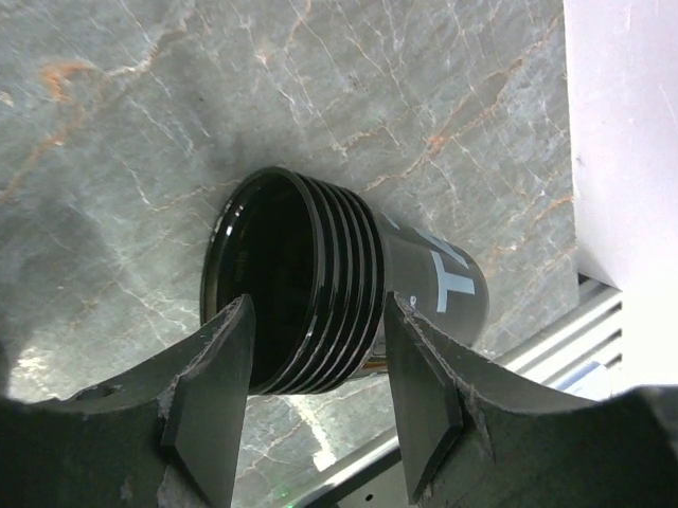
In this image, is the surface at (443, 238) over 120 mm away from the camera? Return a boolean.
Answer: true
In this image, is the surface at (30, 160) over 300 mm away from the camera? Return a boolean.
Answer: false
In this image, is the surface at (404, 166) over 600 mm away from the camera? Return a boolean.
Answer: false
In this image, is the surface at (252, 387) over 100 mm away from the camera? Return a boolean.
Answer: true
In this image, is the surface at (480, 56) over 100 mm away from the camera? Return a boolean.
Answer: true
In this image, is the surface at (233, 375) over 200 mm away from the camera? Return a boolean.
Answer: false
